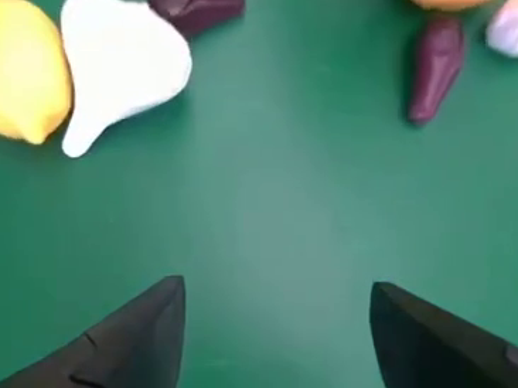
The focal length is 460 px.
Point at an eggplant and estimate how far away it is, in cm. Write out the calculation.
Position in the image: (440, 46)
Edges: (431, 118), (445, 15)
Size in the image = sqrt((445 - 431)^2 + (118 - 15)^2) = 104 px
Physical size ≈ 5.3 cm
Depth = focal length * physical size / size in the image = 460 * 5.3 / 104 = 23.4 cm
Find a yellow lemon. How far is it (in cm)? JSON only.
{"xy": [9, 53], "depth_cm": 18.9}
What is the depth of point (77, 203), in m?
0.222
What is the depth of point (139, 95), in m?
0.206
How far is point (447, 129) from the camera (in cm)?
24.2
